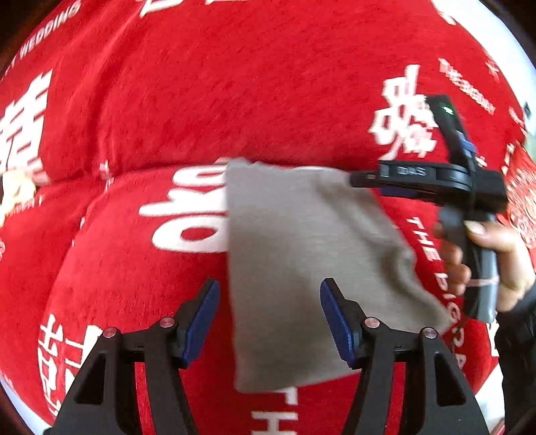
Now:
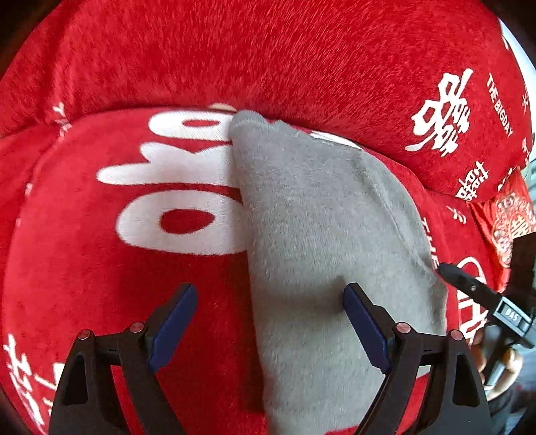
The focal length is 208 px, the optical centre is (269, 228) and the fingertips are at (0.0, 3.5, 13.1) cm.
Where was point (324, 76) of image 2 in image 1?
[285, 121]
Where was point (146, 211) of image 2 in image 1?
[171, 230]
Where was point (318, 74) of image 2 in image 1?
[281, 121]
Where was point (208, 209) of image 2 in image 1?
[213, 226]
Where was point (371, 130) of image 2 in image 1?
[340, 153]
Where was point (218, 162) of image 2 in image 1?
[221, 198]
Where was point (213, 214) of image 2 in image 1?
[217, 228]
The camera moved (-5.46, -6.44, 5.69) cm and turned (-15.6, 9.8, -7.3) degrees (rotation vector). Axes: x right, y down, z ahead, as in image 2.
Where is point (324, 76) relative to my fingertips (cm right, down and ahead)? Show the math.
Match in image 1: (285, 121)
Lens distortion: too large to triangulate
Estimated depth ≈ 17.2 cm
Right of the camera ≈ 5.8 cm
Down from the camera ≈ -16.3 cm
Offset = (right, down, depth) - fingertips = (5.8, -16.3, 17.2) - (0.0, 3.5, 13.1) = (5.8, -19.8, 4.1) cm
Is that point where the fingertips would close? no
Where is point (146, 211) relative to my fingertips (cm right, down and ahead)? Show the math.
Match in image 1: (171, 230)
Lens distortion: significant, but it mostly cancels in the depth
Without the rotation = (171, 230) rotated by (15.6, -9.8, 7.3) degrees = (122, 152)
Disparity in y = 152 - 211 = -59 px
Pixels from centre = 152 - 228 = -76 px
Depth = (focal length · move down - pixels from centre · move ahead) / disparity = (208 · (-6.44) - (-76) · 5.69) / (-59) = (-1339.52 - (-432.44)) / (-59) = -907.08 / (-59) = 15.4 cm
Right of the camera ≈ -10.5 cm
Down from the camera ≈ -1.5 cm
Offset = (right, down, depth) - fingertips = (-10.5, -1.5, 15.4) - (0.0, 3.5, 13.1) = (-10.5, -5.0, 2.3) cm
Is that point where the fingertips would close? no
